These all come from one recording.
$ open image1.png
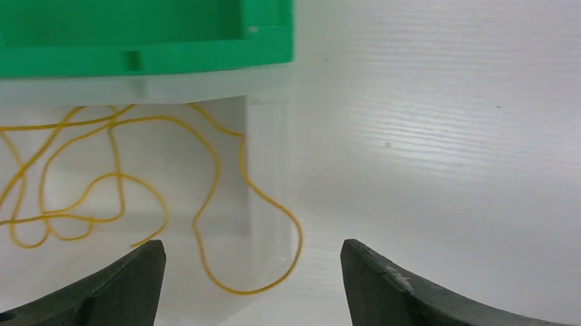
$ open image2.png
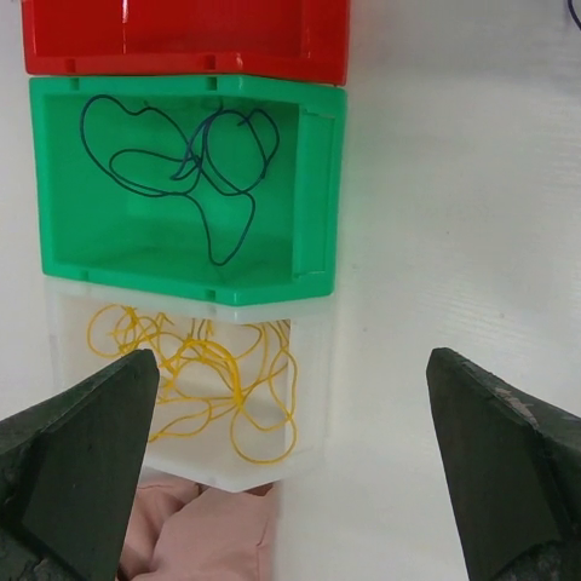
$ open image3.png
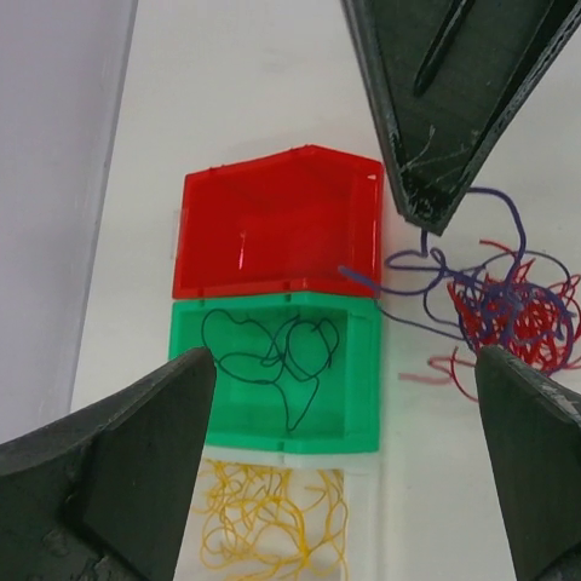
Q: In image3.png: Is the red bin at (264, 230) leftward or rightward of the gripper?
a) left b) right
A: a
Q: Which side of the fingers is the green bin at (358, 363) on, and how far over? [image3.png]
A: right by 9 mm
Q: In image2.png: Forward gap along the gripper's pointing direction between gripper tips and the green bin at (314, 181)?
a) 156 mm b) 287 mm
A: a
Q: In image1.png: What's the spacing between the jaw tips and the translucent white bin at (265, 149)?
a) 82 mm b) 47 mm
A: a
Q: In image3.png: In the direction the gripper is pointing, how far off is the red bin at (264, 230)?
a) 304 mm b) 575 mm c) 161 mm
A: a
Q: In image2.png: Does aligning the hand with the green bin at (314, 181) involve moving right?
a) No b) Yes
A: b
